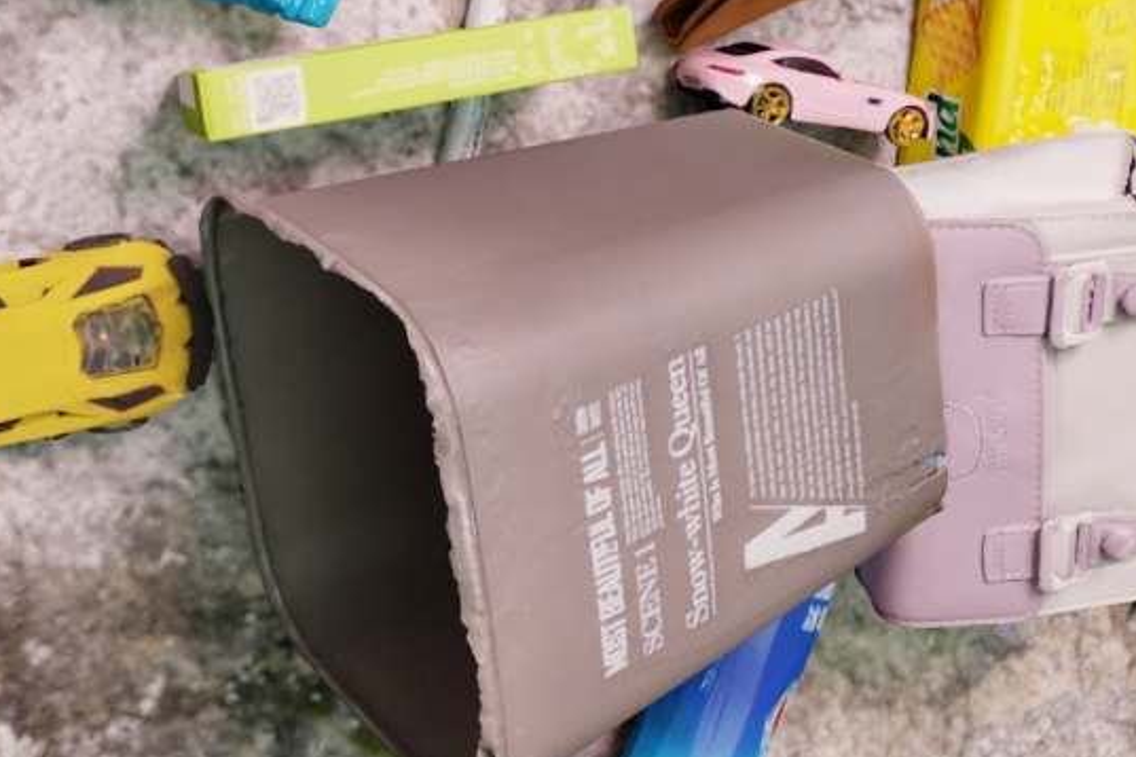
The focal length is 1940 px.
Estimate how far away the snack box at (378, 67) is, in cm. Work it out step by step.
Endpoints: (182, 111), (634, 39)
True size ≈ 17.0 cm
Size in the image = √((634 - 182)² + (111 - 39)²) = 458 px
Depth = focal length × true size / size in the image = 1940 × 17.0 / 458 = 72.0 cm
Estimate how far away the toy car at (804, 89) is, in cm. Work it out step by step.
Endpoints: (679, 59), (935, 129)
True size ≈ 11.6 cm
Size in the image = √((935 - 679)² + (129 - 59)²) = 265 px
Depth = focal length × true size / size in the image = 1940 × 11.6 / 265 = 84.9 cm
